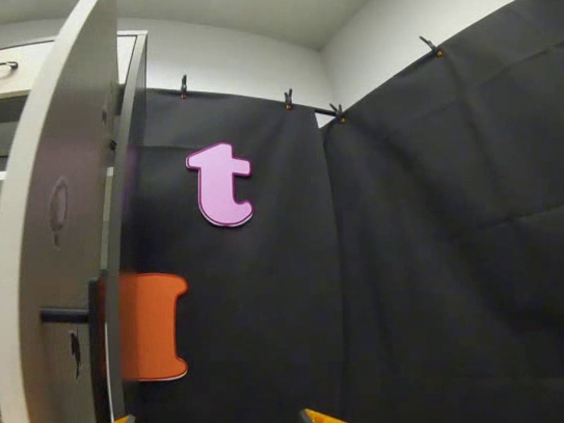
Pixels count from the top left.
The real-world distance between the surface at x=293, y=67 and the surface at x=19, y=67 is approximately 162.0 cm.
The depth at the surface at x=183, y=153 is 85.9 cm.
Looking at the surface at x=293, y=67 and the surface at x=329, y=287, the one further back is the surface at x=293, y=67.
The surface at x=36, y=387 sits 10.4 cm from the camera.
Between the surface at x=424, y=48 and the surface at x=381, y=254, the lens is nearest to the surface at x=381, y=254.
